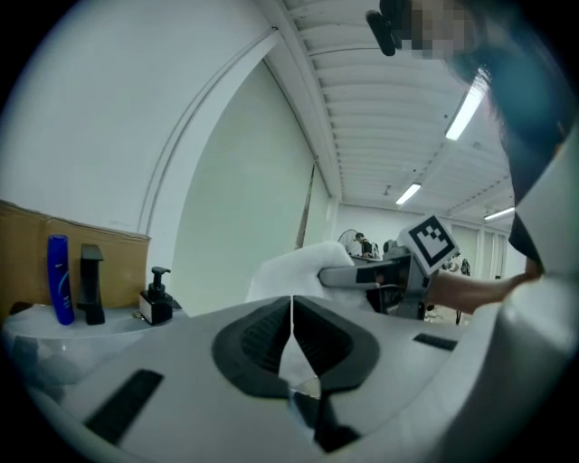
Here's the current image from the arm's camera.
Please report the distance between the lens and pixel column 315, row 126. 1.531 m or so.
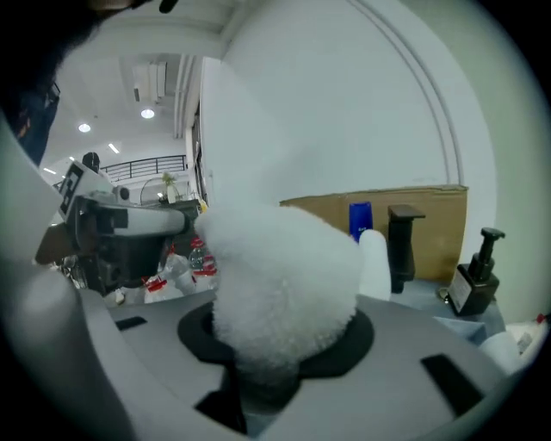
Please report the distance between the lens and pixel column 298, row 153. 0.463 m or so.
